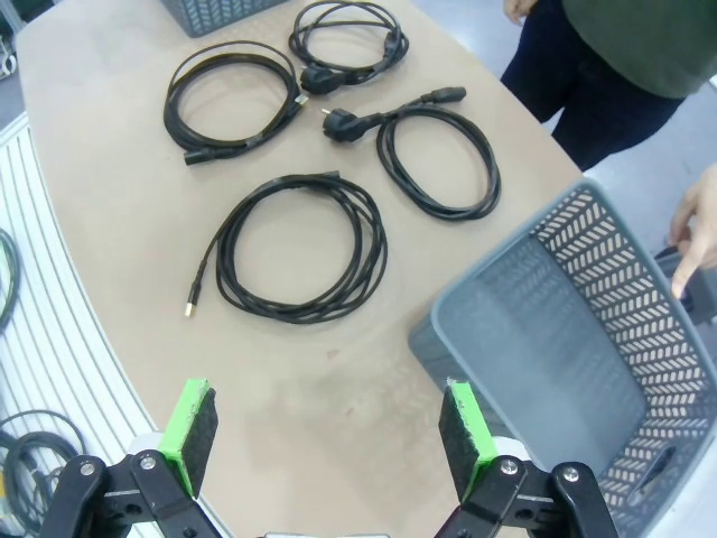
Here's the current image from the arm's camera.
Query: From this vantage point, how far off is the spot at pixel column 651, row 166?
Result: 160.4 centimetres
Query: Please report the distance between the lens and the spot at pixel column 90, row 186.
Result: 41.1 centimetres
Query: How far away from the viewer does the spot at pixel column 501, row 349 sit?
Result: 40.7 centimetres
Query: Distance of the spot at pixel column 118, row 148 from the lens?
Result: 42.8 centimetres
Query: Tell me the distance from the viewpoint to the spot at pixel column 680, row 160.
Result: 165.3 centimetres
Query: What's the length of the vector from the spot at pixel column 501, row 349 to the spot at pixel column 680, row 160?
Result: 214.7 centimetres
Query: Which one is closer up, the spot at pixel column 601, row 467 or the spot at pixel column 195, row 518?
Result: the spot at pixel column 195, row 518
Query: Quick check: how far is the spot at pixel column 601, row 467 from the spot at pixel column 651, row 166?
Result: 186.3 centimetres
